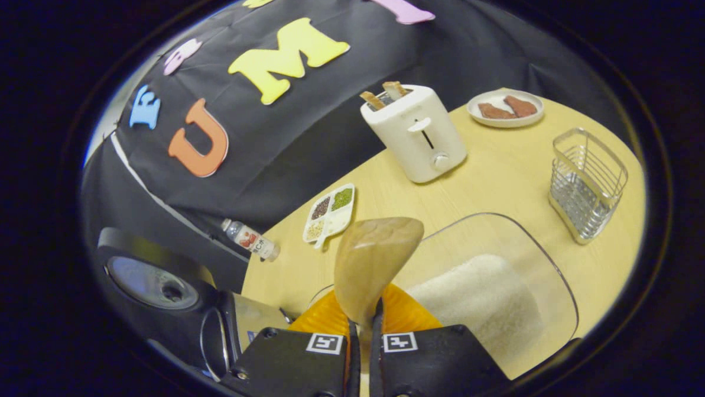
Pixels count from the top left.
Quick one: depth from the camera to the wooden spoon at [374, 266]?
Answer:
The depth is 2.9 inches.
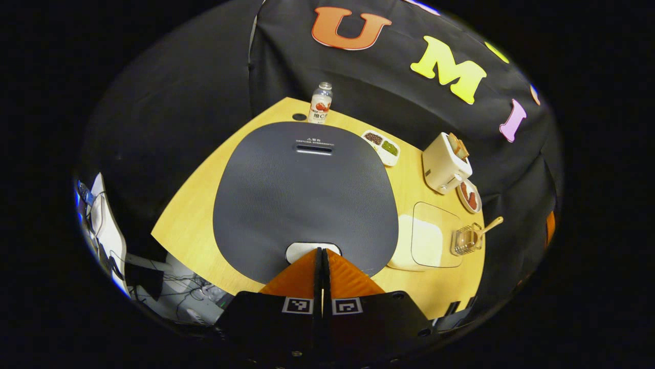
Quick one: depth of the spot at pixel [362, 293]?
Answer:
The depth is 2.8 inches.
